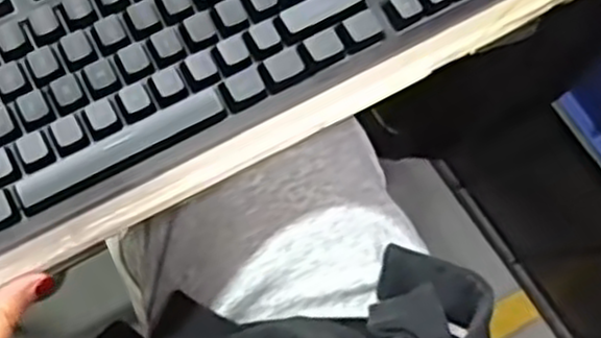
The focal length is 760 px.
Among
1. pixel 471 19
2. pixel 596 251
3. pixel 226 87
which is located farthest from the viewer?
pixel 596 251

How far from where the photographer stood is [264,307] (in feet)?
1.483

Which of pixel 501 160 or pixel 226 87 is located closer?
pixel 226 87

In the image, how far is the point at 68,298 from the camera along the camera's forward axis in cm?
105.6

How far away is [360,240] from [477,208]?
28.39 inches

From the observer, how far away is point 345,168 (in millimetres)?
478

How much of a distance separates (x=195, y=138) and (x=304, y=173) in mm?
89

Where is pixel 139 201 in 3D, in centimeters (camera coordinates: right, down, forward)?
(-8.7, 1.8, 40.2)

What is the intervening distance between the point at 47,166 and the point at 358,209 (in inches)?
7.65

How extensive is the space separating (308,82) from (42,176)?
0.147 m

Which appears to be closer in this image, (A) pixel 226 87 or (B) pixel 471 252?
(A) pixel 226 87

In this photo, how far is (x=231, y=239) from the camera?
1.528ft

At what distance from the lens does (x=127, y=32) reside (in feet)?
1.240

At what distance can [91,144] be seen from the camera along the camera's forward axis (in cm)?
37.2

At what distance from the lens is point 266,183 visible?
0.457 metres

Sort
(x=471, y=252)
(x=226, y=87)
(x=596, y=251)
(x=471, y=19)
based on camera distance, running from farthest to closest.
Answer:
(x=471, y=252) → (x=596, y=251) → (x=471, y=19) → (x=226, y=87)

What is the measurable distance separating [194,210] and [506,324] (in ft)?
2.599

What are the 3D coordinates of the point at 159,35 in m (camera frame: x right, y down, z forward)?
(-0.073, -0.069, 0.382)

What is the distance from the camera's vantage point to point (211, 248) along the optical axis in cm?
46.8

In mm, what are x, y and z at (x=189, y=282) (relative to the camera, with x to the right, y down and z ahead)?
(-69, 69, 469)

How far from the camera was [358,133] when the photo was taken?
514 mm

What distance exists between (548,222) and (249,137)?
0.710m

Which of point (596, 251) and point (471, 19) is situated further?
point (596, 251)
